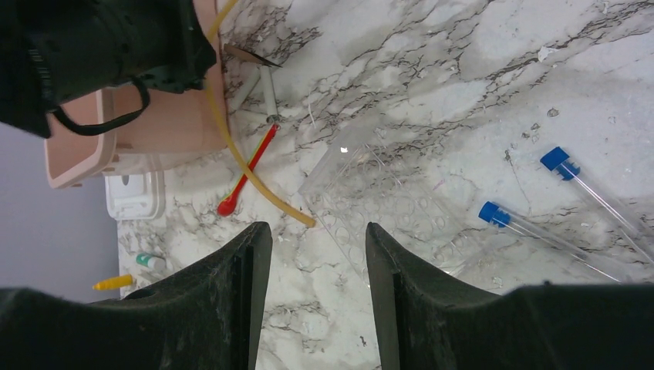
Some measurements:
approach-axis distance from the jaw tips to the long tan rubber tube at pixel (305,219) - 11 cm.
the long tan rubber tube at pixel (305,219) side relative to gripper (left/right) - Left.
